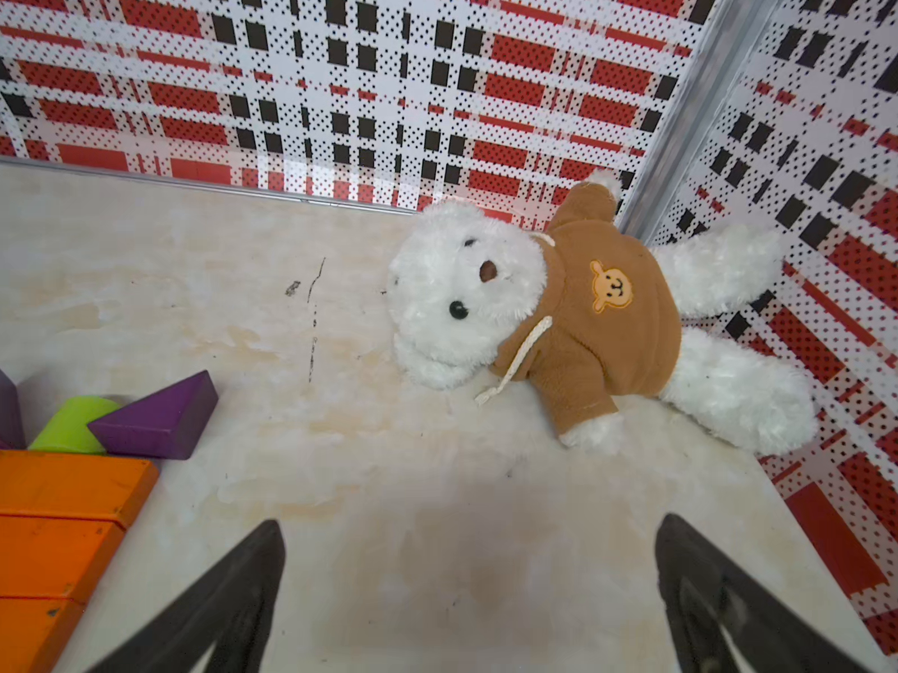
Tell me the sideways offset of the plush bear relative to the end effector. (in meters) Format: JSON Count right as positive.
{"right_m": 0.069}
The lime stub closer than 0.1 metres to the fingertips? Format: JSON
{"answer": false}
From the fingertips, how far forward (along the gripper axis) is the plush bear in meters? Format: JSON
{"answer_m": 0.183}
